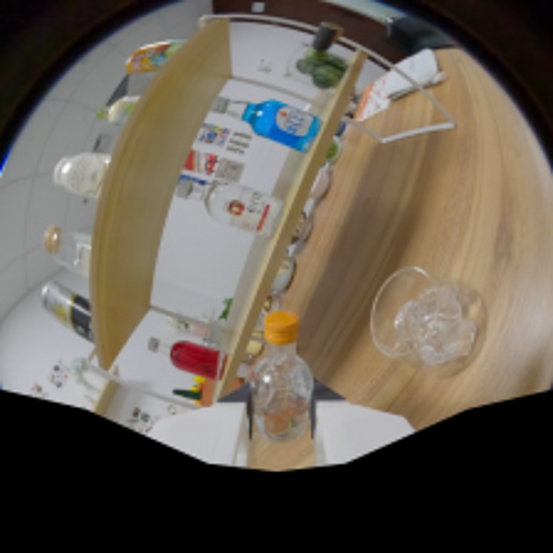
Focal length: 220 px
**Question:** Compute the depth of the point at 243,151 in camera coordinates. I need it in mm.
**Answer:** 1715 millimetres

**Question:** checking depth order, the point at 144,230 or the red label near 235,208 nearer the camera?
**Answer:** the red label near 235,208

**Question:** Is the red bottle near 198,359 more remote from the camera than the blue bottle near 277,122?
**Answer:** yes

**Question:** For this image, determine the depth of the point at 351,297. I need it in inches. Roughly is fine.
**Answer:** 12 inches

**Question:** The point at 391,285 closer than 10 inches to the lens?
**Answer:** yes

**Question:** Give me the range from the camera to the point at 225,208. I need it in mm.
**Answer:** 172 millimetres

